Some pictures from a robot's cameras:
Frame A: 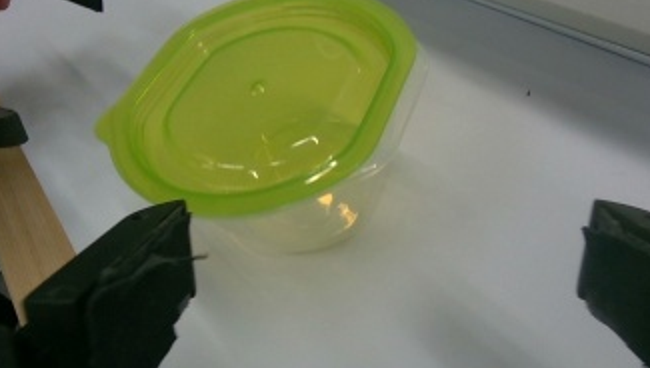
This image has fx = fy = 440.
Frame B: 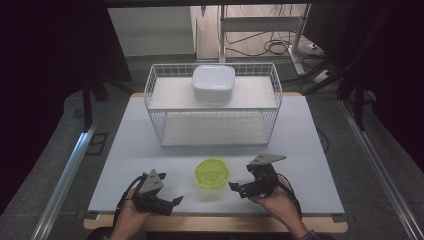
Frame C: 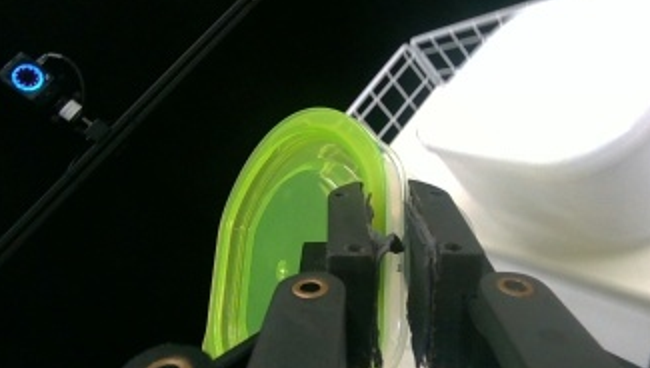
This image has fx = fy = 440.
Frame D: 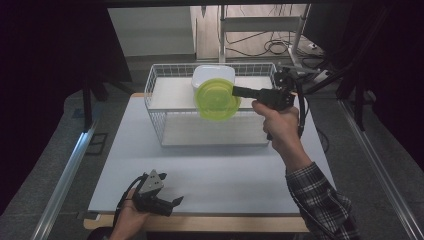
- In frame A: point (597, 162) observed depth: 17 cm
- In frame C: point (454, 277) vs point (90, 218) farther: point (90, 218)
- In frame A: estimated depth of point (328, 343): 16 cm
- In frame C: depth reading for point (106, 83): 103 cm
